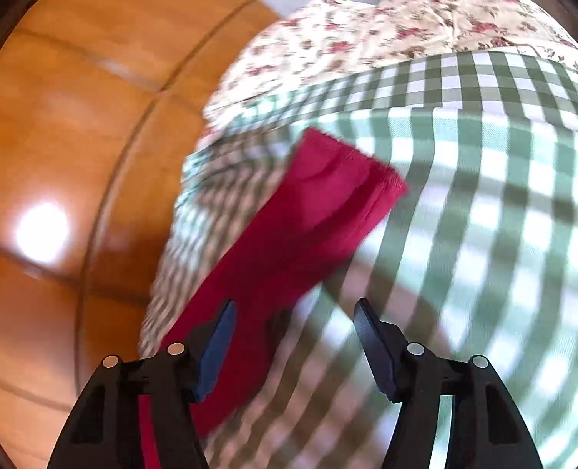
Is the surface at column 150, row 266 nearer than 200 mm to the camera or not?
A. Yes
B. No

B. No

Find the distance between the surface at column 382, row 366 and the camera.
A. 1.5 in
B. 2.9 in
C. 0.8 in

B. 2.9 in

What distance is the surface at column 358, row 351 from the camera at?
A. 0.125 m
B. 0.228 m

A. 0.125 m

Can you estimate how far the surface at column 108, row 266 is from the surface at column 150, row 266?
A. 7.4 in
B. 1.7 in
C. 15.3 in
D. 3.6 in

D. 3.6 in

